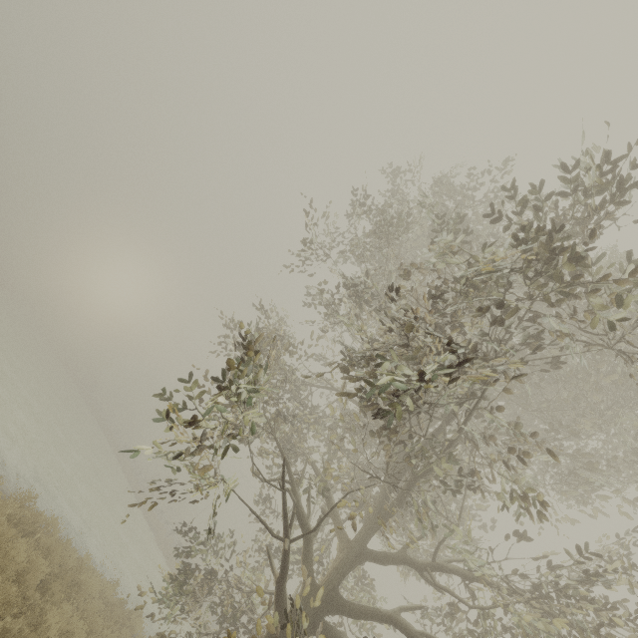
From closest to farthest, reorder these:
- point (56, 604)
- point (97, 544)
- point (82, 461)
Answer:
point (56, 604) < point (97, 544) < point (82, 461)

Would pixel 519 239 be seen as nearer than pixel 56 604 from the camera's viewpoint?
Yes

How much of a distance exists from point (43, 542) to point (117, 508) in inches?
765

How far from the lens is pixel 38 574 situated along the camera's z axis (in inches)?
277

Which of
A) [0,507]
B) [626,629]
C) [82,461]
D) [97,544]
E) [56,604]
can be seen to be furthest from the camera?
[82,461]

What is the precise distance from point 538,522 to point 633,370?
14.0ft

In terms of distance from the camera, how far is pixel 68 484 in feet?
53.8

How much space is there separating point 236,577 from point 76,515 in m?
9.37

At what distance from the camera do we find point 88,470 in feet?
77.9

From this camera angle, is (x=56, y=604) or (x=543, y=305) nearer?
(x=56, y=604)

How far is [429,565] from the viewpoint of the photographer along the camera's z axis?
254 inches

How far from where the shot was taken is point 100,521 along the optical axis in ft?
57.1

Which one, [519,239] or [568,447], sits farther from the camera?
[568,447]

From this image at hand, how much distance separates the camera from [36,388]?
1047 inches

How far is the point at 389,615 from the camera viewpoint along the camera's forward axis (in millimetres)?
5828

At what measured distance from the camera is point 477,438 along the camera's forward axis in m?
4.85

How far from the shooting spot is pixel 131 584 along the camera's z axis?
14.9 metres

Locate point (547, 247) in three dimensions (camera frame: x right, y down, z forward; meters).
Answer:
(2.66, -0.83, 3.71)

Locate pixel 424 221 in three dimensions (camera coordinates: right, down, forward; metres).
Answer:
(2.57, -2.38, 7.80)

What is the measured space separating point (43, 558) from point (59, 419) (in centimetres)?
2382

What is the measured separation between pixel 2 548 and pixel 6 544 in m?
0.07

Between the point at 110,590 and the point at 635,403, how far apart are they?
1585 centimetres
